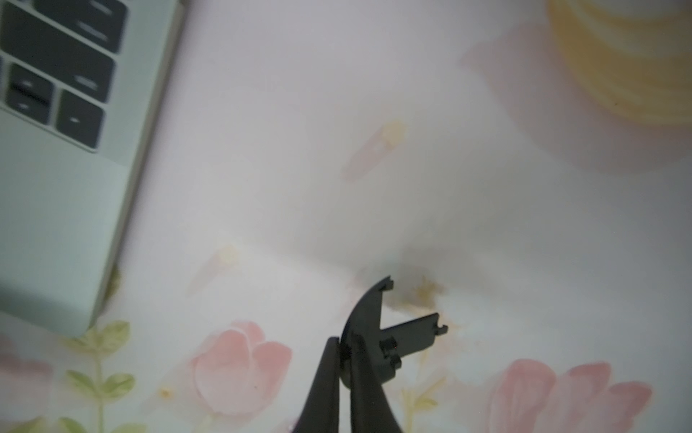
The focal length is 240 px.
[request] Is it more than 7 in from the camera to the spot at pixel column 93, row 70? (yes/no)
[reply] No
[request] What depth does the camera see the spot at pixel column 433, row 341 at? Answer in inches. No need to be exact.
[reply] 5 in
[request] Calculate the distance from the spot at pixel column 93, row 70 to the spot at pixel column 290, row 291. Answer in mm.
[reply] 122 mm
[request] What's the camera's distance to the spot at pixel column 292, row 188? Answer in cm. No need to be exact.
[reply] 12 cm
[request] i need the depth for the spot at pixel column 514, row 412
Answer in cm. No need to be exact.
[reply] 16 cm
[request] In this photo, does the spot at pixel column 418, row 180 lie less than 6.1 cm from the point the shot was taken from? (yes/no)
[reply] No
